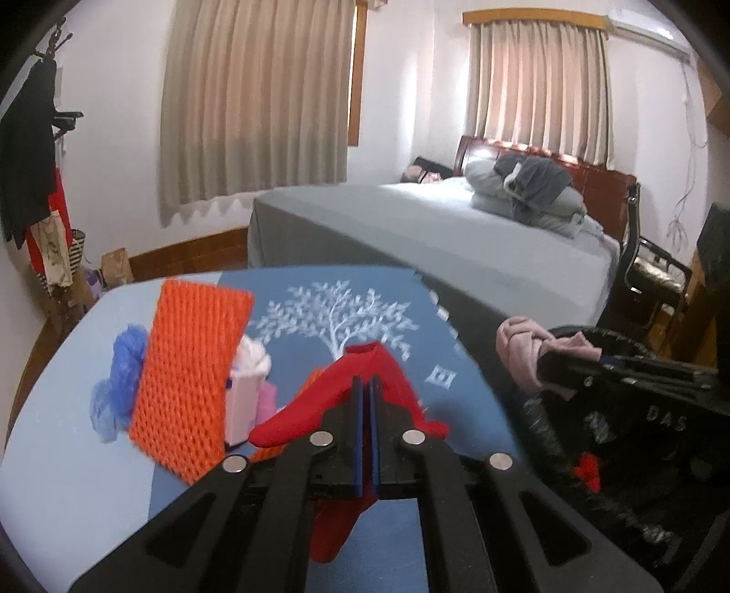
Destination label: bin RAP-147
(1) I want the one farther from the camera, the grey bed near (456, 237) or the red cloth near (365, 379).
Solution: the grey bed
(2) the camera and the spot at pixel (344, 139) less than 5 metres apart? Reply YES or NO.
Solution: YES
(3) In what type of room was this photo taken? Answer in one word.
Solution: Bedroom
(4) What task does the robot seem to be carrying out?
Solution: It seems to be picking up cloths and moving them into a dark container.
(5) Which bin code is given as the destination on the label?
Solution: Bin RAP-147
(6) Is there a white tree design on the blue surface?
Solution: Yes, a white tree design is visible on the blue surface.
